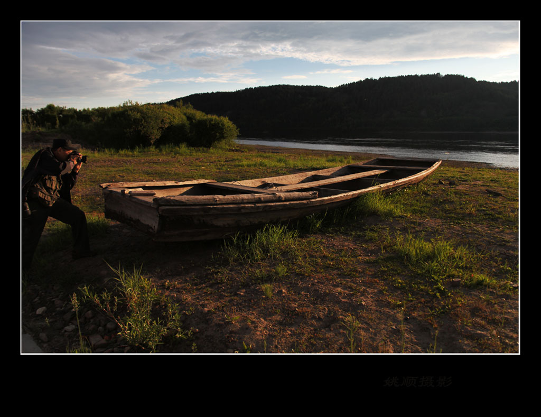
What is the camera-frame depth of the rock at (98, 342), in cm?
303.7
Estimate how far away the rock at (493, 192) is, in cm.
721.9
